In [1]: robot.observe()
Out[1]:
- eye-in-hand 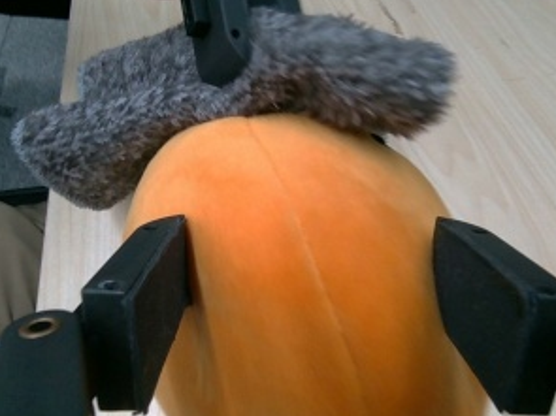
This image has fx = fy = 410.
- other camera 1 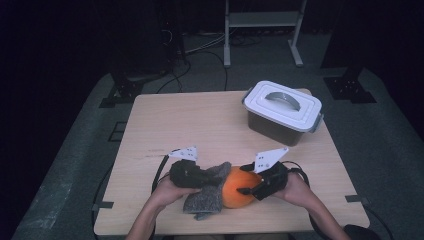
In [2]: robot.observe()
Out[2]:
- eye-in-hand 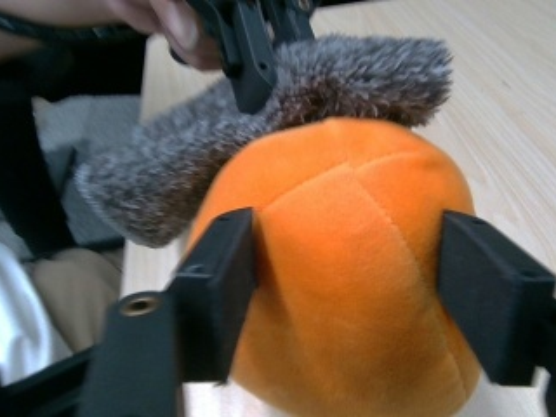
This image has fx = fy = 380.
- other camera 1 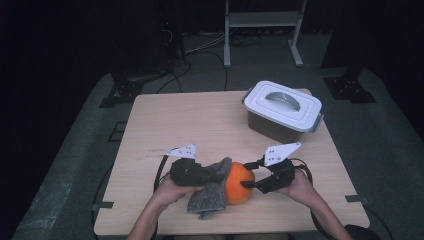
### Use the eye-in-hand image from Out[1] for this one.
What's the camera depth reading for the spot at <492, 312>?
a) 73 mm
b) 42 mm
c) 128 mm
a) 73 mm

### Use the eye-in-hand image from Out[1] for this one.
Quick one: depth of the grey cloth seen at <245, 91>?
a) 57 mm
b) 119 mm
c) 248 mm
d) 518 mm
b) 119 mm

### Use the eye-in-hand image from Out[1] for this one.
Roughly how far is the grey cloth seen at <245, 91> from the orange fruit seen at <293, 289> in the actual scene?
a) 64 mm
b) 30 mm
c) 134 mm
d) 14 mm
a) 64 mm

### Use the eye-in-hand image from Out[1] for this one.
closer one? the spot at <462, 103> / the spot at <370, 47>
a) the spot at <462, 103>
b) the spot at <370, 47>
b) the spot at <370, 47>

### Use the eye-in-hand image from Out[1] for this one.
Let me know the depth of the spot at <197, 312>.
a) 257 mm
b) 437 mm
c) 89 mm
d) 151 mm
c) 89 mm

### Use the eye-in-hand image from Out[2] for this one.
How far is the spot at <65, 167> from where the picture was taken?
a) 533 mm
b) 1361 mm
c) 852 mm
b) 1361 mm

